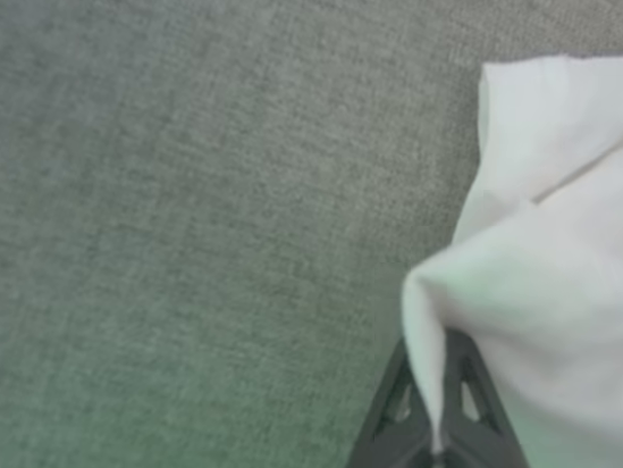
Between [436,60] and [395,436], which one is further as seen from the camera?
[436,60]

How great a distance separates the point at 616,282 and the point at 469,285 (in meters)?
0.028

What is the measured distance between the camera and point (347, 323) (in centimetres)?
10.4

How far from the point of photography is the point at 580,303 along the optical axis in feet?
0.288

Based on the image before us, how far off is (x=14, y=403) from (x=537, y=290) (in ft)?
0.284

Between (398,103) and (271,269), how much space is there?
4.0cm

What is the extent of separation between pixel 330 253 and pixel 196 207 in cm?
2.4

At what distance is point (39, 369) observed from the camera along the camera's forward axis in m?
0.100

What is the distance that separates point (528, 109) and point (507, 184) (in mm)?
15

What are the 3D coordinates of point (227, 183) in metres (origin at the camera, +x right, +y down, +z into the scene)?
(-0.014, -0.009, 0.105)

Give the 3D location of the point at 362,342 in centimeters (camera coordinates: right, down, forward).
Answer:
(0.9, 2.0, 10.4)

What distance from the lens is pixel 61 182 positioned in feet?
0.338

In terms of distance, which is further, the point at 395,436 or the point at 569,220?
the point at 569,220

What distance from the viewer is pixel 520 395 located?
0.301 feet

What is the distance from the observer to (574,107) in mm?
97

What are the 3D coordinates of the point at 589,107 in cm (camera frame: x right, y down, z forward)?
(5.2, -2.4, 9.8)

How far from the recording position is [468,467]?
0.218 ft

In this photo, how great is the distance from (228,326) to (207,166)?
2.8 centimetres

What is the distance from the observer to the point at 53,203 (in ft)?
0.336

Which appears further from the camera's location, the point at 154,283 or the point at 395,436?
the point at 154,283

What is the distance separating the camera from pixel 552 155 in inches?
3.79
